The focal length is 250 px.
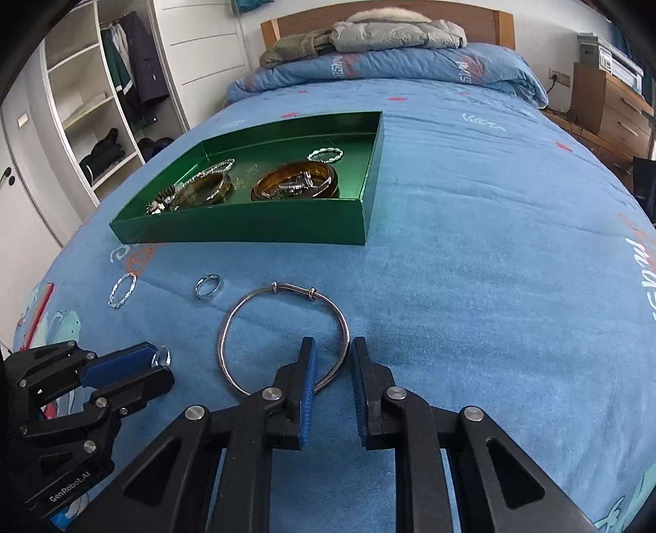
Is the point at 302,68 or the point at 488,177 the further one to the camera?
the point at 302,68

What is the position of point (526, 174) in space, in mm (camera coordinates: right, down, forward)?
(215, -117, 203)

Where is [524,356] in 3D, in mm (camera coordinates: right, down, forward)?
(95, 38, 96)

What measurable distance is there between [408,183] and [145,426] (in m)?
0.26

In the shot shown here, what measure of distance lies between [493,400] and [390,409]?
57 millimetres

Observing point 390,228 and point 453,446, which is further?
point 390,228

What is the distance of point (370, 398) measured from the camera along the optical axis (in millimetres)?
74

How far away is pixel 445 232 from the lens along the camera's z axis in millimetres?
158

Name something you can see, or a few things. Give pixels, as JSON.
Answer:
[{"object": "large silver bangle", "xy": [283, 332]}]

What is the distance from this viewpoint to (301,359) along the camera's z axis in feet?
0.31

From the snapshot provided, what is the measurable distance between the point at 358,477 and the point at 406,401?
4.4cm

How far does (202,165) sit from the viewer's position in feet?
1.09

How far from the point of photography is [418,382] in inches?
3.96

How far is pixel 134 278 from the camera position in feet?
0.60

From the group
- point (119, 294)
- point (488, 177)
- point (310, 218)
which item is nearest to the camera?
point (310, 218)

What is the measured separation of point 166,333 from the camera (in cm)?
13.7

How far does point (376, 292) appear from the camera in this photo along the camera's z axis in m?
0.14

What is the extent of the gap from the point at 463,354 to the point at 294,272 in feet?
0.35
